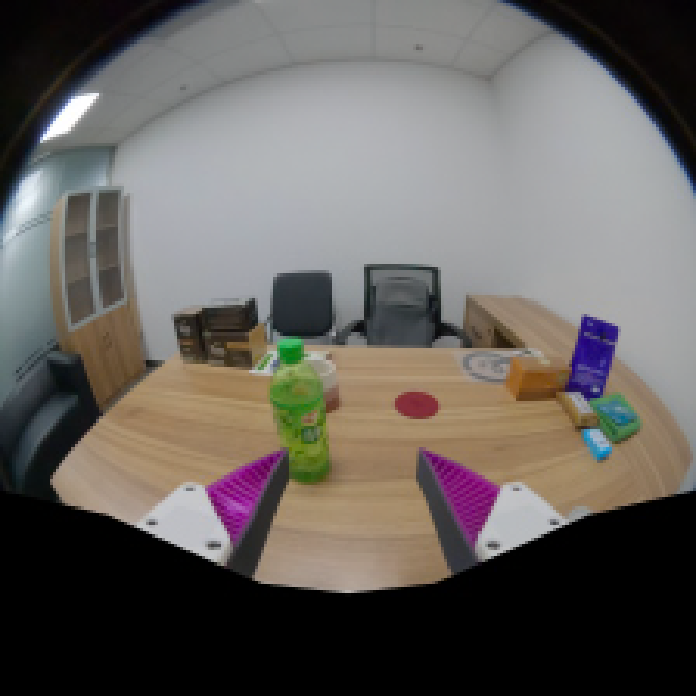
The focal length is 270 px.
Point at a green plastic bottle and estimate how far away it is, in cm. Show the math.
Location: (296, 386)
Opposite edges: (273, 414), (325, 405)
Size in pixels = √((325 − 273)² + (414 − 405)²) = 53 px
Actual size ≈ 6.1 cm
Depth = focal length × actual size / size in pixels = 270 × 6.1 / 53 = 31.1 cm
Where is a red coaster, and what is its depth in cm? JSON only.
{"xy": [411, 405], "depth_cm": 50.6}
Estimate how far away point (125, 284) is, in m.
1.78
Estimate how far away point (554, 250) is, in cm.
107.9
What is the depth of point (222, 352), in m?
0.65
